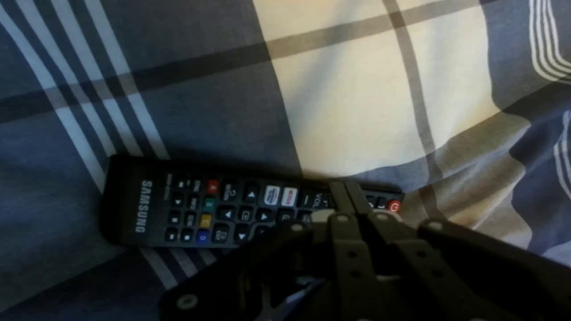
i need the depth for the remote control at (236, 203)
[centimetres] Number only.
16.3
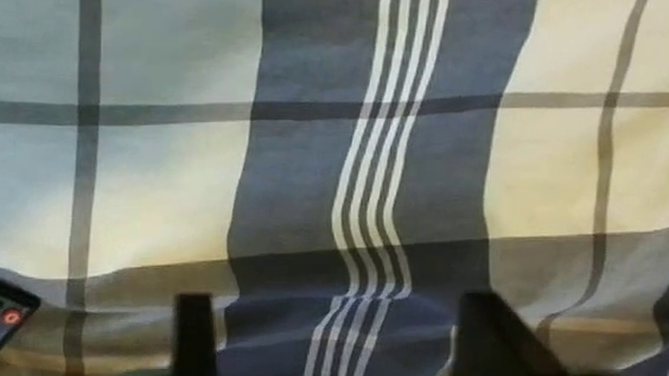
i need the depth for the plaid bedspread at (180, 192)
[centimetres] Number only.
39.9
